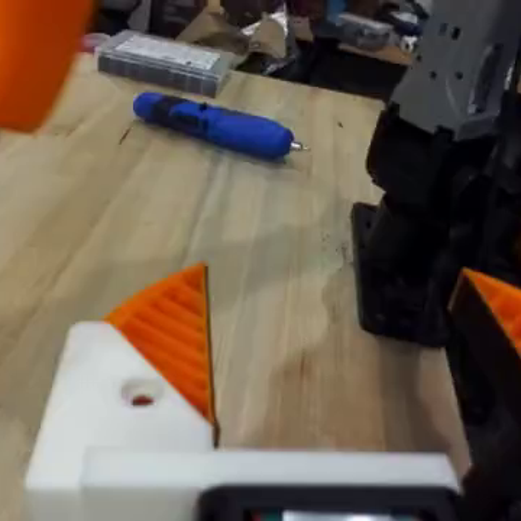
Work out how long the screwdriver located at <245, 132> is. Reply in plain English.
Answer:
In the real world, the longest dimension of the screwdriver located at <245, 132> is about 0.226 m.
How wide must the gripper open to fit around the screwdriver located at <245, 132>? Reply in plain English.
Answer:
The true width of the screwdriver located at <245, 132> is 0.043 m.
Tell me the distance between the camera and the screwdriver located at <245, 132>. Reply in plain English.
Answer:
The estimated depth of the screwdriver located at <245, 132> from the camera is 0.628 m.
